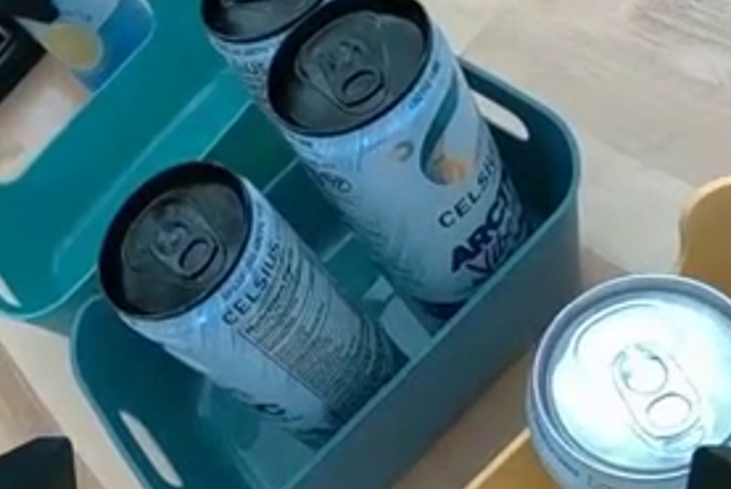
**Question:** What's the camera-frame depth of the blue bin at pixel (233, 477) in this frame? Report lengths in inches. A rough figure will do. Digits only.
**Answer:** 15

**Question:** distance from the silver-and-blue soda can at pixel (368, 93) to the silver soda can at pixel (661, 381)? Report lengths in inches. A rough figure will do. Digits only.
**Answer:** 4

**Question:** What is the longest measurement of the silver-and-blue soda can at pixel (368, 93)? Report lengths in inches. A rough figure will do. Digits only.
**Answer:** 4

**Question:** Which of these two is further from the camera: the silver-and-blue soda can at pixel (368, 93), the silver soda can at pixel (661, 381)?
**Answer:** silver-and-blue soda can

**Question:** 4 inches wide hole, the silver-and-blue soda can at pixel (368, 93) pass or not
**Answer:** yes

